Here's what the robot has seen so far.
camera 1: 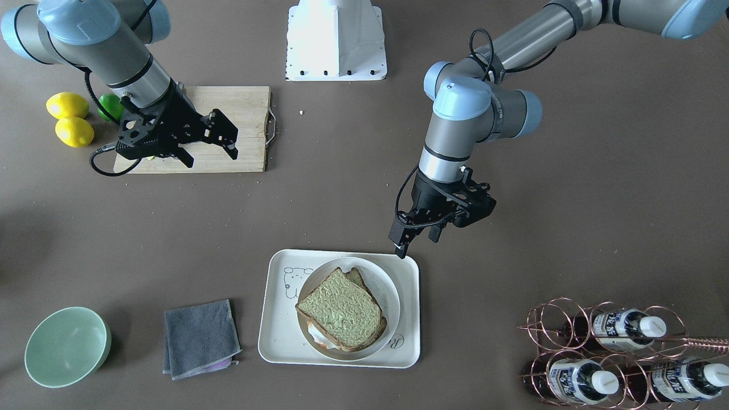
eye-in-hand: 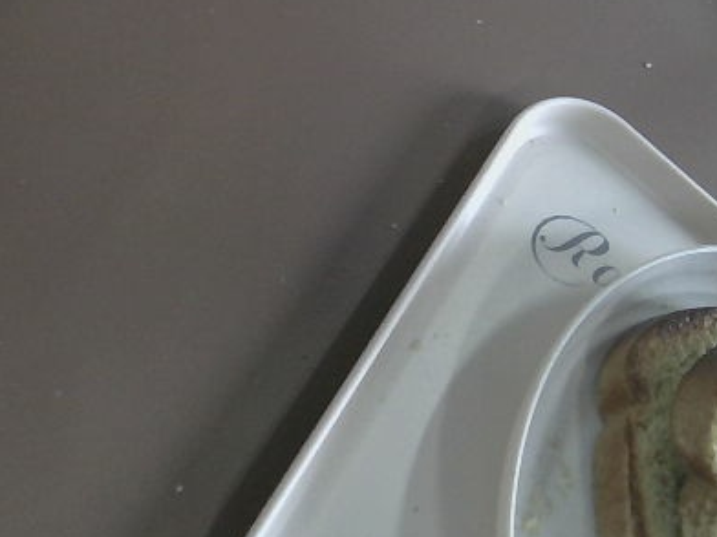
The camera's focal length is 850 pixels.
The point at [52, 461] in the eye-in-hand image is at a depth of 7.8 in.
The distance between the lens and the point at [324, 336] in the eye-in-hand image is 9.2 in.
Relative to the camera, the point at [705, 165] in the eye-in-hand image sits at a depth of 12.6 in.
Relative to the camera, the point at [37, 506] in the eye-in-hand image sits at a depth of 7.6 in.
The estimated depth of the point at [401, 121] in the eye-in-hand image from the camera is 10.5 in.
